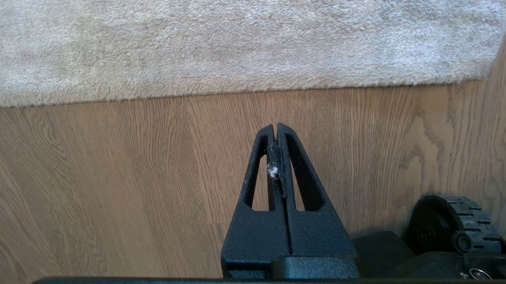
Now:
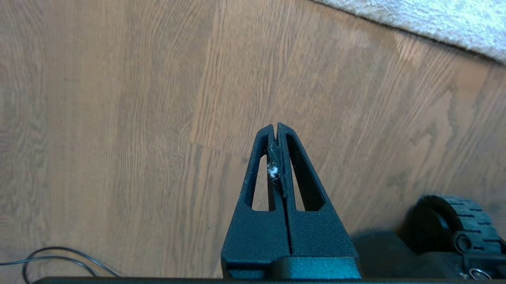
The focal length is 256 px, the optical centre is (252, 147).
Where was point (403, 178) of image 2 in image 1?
[408, 198]
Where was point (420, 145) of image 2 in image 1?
[412, 167]
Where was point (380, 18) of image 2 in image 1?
[325, 85]
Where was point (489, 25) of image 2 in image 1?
[426, 60]
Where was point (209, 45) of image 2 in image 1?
[195, 150]
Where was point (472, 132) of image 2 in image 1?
[459, 141]
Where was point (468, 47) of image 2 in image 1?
[414, 83]
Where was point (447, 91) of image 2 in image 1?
[416, 116]
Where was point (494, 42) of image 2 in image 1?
[437, 72]
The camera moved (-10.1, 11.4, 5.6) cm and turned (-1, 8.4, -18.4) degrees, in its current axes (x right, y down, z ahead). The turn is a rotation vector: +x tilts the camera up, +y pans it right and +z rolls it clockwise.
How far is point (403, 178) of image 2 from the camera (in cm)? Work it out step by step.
Match in image 1: (408, 198)
Lens distortion: small
Without the rotation = (408, 198) rotated by (1, -8.4, 18.4) degrees = (339, 228)
Shift in x = 339 − 403 = -64 px
Pixels from centre = 339 − 252 = 87 px
Depth = (focal length × move right − pixels from centre × move ahead) / shift = (256 × (-10.1) − 87 × 5.6) / (-64) = (-2585.6 − 487.2) / (-64) = -3072.8 / (-64) = 48.0 cm
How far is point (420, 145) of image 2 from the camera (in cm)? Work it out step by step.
Match in image 1: (412, 167)
Lens distortion: small
Without the rotation = (412, 167) rotated by (1, -8.4, 18.4) degrees = (352, 201)
Shift in x = 352 − 420 = -68 px
Pixels from centre = 352 − 252 = 100 px
Depth = (focal length × move right − pixels from centre × move ahead) / shift = (256 × (-10.1) − 100 × 5.6) / (-68) = (-2585.6 − 560) / (-68) = -3145.6 / (-68) = 46.3 cm
